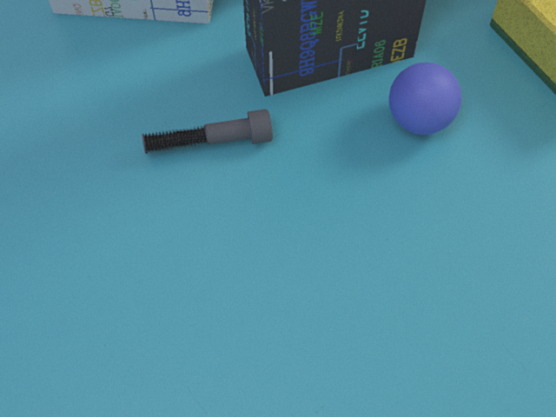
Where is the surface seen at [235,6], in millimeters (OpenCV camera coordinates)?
(-26, -126, 523)

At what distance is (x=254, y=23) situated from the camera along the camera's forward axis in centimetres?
45.7

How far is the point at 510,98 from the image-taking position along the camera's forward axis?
48.9 centimetres

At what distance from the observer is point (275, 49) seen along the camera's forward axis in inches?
17.88

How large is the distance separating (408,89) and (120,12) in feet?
0.61

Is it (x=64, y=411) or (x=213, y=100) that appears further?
(x=213, y=100)

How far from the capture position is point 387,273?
43.7cm

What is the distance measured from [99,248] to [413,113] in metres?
0.18

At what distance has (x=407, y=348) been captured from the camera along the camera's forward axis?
0.42m

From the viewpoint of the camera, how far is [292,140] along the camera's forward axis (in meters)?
0.48

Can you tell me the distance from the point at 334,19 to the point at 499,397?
212 mm

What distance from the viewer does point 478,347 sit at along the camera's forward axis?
0.42 metres

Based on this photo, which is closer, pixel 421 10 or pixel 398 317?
pixel 398 317

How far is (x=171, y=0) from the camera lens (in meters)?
0.50

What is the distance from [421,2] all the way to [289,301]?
0.586 ft

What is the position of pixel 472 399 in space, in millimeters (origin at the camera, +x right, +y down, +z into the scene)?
(94, 92, 405)

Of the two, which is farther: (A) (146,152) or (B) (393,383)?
(A) (146,152)
